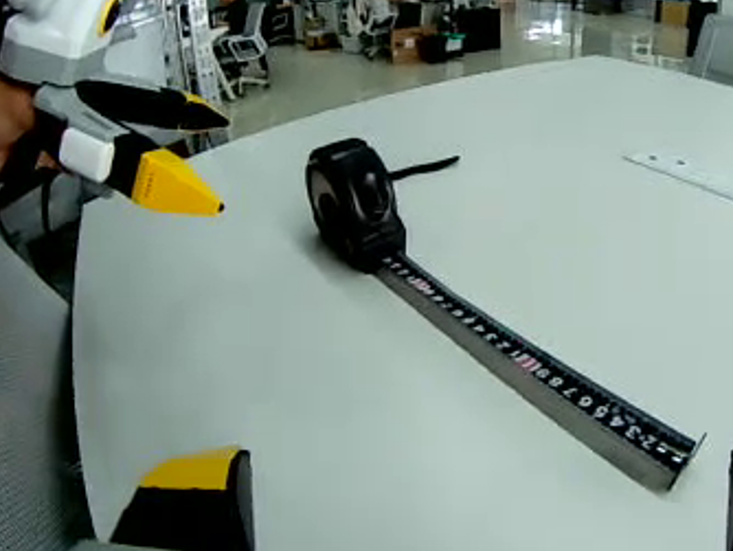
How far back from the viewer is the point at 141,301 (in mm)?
359

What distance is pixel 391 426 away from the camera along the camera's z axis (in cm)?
23.2

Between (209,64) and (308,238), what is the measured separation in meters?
0.819

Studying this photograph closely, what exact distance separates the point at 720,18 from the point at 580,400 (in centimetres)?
123.9

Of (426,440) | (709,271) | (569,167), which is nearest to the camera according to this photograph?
(426,440)

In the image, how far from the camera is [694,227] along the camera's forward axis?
32.3cm

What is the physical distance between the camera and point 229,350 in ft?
0.982

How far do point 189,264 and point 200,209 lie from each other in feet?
0.623

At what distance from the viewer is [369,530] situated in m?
0.188

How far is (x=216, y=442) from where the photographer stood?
0.240 meters

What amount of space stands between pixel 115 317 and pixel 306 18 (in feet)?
21.419

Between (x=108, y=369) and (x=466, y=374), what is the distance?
0.251 m

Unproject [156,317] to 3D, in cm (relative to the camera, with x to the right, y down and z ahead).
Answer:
(-16.7, 3.4, 33.9)

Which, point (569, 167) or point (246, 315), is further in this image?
point (569, 167)

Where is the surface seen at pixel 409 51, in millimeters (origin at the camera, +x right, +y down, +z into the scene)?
(368, -2438, 4678)

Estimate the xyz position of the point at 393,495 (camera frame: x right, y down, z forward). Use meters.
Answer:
(0.007, 0.102, 0.200)

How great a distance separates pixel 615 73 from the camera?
0.789 m

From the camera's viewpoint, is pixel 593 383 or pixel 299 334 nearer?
pixel 593 383

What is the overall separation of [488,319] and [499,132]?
0.356 m

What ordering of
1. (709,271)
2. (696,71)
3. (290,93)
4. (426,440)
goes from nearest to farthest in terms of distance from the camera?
1. (426,440)
2. (709,271)
3. (696,71)
4. (290,93)

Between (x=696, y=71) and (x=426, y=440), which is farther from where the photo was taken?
(x=696, y=71)

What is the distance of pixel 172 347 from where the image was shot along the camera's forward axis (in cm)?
30.8

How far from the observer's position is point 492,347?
0.815 feet
